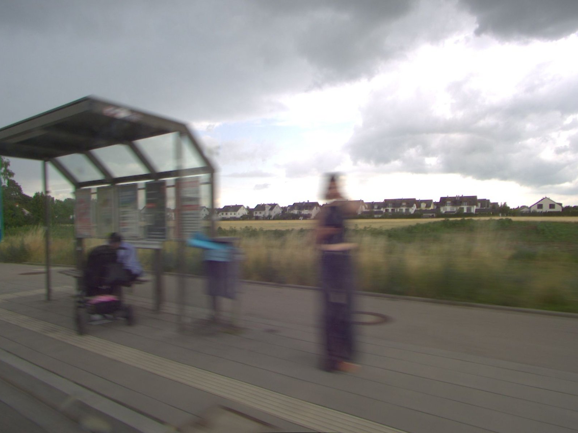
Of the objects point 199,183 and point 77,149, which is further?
point 77,149

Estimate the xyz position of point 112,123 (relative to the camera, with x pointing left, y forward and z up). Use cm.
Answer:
(215, 441, 108)

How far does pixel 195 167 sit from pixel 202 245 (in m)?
1.33

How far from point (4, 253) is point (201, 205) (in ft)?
53.6

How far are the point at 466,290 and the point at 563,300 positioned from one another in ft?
4.47

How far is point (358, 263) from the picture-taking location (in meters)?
3.24

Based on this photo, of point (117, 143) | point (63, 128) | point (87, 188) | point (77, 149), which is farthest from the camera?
point (87, 188)

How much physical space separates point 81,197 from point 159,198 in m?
2.35

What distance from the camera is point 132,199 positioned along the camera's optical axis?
5827mm

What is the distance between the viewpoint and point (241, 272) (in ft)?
14.2

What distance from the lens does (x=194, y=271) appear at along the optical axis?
30.9 feet

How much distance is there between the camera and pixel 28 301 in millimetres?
6478

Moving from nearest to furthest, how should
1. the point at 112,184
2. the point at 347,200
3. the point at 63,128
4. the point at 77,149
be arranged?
the point at 347,200 < the point at 63,128 < the point at 77,149 < the point at 112,184

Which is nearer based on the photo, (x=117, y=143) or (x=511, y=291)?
(x=117, y=143)

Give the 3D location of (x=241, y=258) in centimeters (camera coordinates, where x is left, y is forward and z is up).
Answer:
(58, 430, -49)

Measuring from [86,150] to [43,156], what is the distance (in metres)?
1.25

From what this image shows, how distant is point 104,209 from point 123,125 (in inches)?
93.0

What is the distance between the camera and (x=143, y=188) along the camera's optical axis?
223 inches

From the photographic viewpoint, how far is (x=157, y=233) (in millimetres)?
5511

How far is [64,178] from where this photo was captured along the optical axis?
6.83 meters

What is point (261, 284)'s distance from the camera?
8.08 metres

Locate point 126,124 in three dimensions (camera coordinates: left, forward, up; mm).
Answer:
(2008, 4459, 1094)

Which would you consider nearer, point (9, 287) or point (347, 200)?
point (347, 200)
